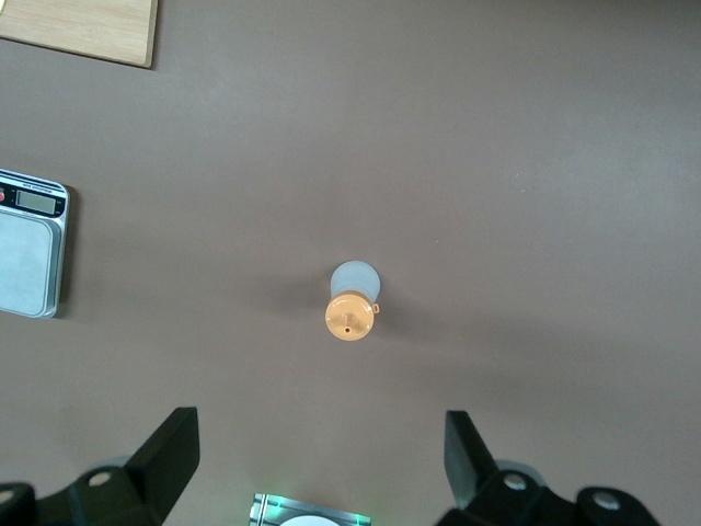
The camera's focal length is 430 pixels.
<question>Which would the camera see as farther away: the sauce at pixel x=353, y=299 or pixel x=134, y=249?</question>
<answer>Pixel x=134, y=249</answer>
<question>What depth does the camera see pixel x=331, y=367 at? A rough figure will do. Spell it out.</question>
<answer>Twenty-five inches</answer>
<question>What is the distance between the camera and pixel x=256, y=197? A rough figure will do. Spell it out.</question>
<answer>Twenty-four inches</answer>
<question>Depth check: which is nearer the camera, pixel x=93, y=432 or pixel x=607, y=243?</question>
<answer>Pixel x=607, y=243</answer>
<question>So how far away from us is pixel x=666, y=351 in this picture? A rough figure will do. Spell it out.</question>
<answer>Twenty-four inches</answer>
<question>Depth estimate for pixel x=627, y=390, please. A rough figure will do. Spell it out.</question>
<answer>Twenty-five inches</answer>
